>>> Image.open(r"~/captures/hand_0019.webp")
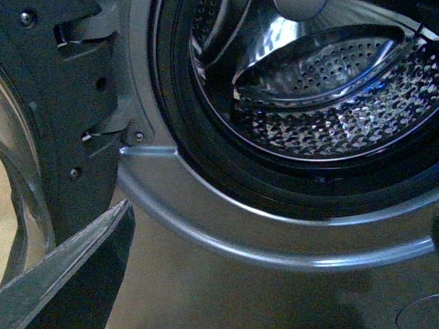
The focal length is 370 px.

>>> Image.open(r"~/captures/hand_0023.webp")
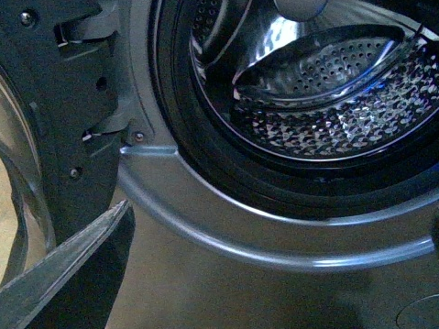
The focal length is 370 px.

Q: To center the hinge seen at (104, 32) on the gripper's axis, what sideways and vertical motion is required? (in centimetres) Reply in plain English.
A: You'd go 12.2 centimetres to the left and 0.1 centimetres up.
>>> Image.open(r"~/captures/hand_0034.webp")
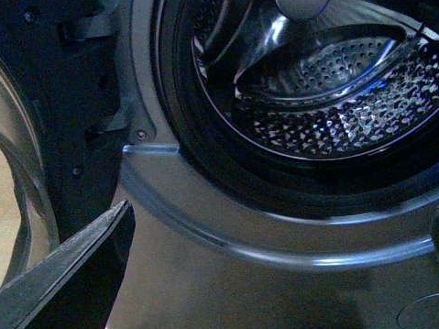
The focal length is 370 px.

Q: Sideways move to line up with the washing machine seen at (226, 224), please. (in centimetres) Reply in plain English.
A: Approximately 3.3 centimetres to the left.
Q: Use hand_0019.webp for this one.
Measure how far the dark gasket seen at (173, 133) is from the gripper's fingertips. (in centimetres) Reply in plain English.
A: About 29.3 centimetres.
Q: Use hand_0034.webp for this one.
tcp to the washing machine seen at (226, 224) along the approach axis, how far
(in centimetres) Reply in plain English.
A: 26.2 centimetres more.
